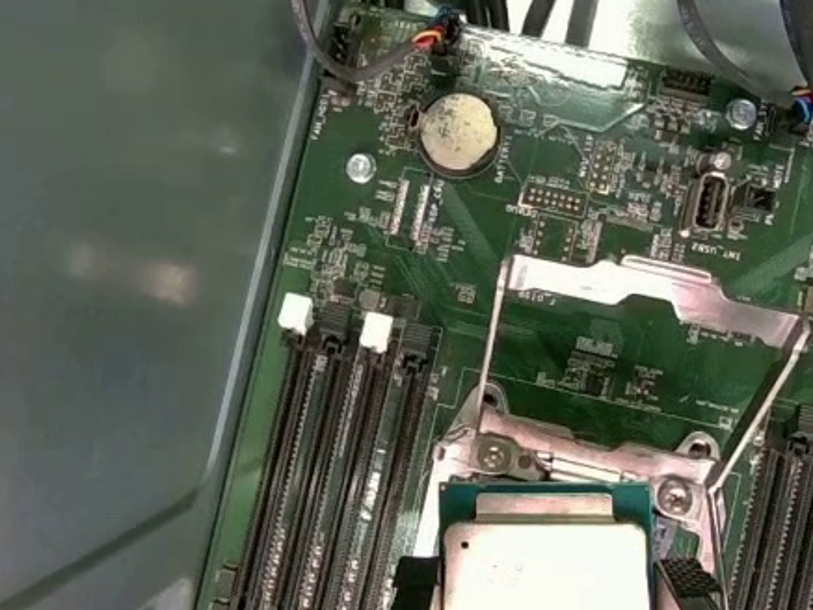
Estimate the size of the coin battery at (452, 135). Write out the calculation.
Real size ≈ 2.1 cm
Edge pixels: (426, 154), (492, 109)
Size in pixels = sqrt((492 - 426)^2 + (154 - 109)^2) = 80 px
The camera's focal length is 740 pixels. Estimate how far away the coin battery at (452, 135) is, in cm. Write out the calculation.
Distance = focal length * real size / size in pixels = 740 * 2.1 / 80 = 19.4 cm
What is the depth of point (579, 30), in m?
0.212
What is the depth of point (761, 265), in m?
0.190
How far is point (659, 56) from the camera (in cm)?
20.9
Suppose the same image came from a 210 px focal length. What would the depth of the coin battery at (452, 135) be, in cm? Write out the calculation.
Distance = focal length * real size / size in pixels = 210 * 2.1 / 80 = 5.5 cm
